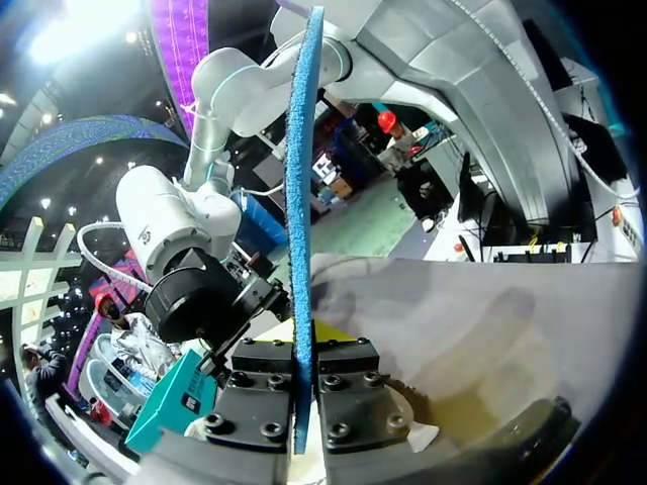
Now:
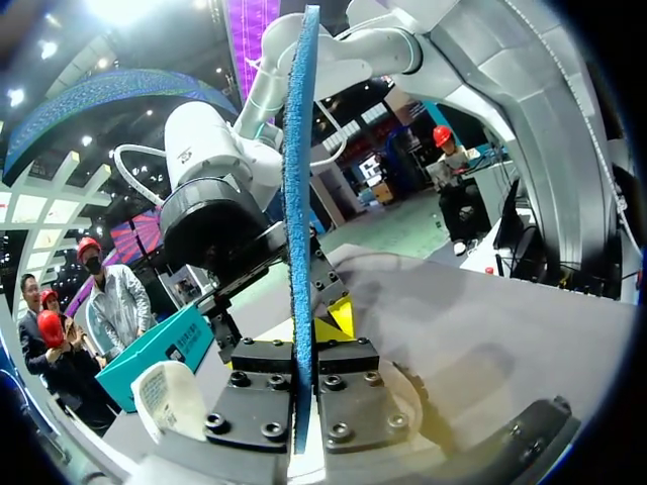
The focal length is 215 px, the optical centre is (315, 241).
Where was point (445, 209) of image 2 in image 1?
[405, 191]
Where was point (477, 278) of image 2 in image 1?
[443, 268]
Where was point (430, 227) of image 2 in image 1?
[394, 211]
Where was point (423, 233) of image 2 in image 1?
[389, 219]
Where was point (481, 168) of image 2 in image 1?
[430, 147]
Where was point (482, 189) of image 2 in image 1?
[436, 167]
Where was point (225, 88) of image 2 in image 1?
[168, 120]
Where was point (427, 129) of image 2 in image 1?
[371, 117]
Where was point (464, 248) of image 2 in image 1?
[432, 223]
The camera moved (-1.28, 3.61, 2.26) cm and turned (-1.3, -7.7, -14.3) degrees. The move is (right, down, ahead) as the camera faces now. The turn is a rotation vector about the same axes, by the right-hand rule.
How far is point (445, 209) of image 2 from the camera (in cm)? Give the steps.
Same point in image 1: (405, 191)
Lens distortion: too large to triangulate
Estimated depth ≈ 150.9 cm
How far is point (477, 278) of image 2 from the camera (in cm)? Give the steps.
Same point in image 1: (443, 268)
Lens distortion: too large to triangulate
Estimated depth ≈ 23.9 cm
